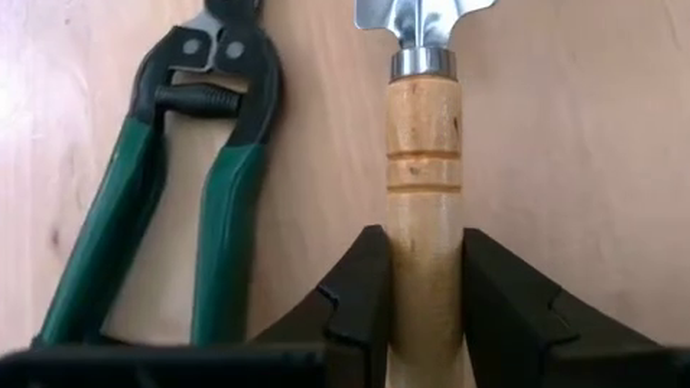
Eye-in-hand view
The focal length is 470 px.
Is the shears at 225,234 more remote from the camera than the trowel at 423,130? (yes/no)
Yes
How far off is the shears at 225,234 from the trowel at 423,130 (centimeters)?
Approx. 6.0 cm
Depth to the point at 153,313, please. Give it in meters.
Approx. 0.139 m
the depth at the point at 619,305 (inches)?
Approx. 4.1 in
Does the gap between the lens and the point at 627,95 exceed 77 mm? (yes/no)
Yes
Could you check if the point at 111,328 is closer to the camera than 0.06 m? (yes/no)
No
